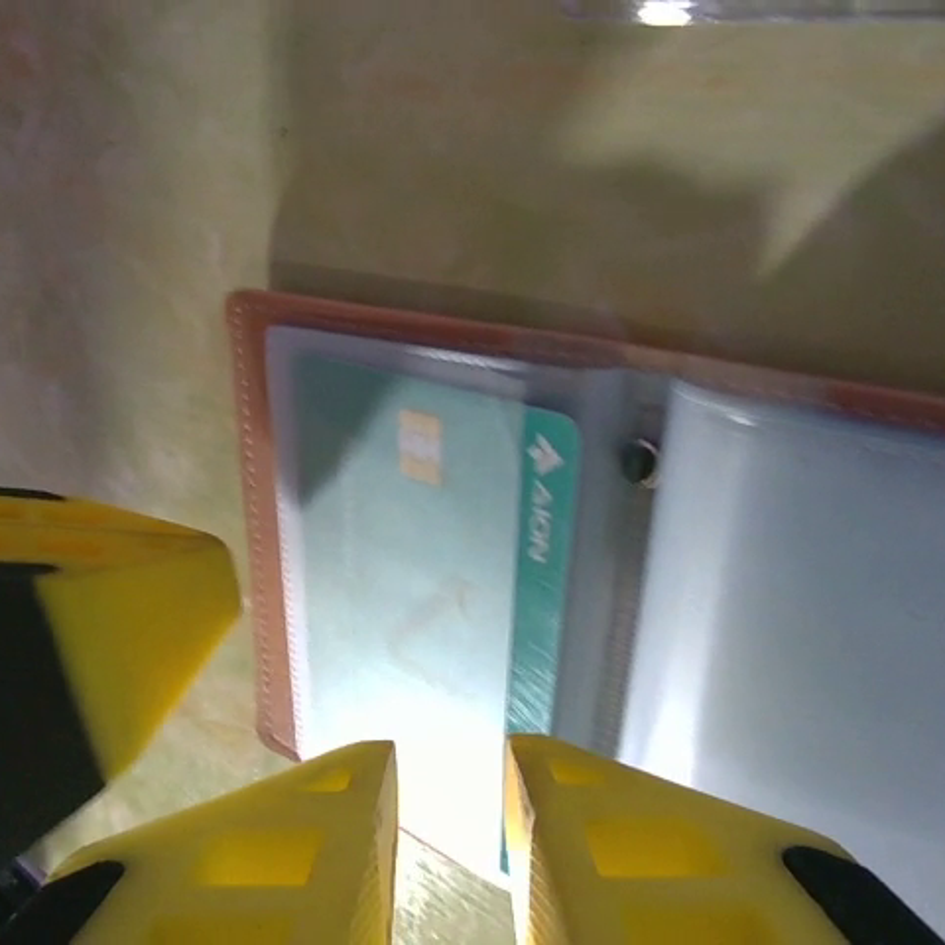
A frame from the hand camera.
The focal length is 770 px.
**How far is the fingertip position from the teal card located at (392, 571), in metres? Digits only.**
0.043

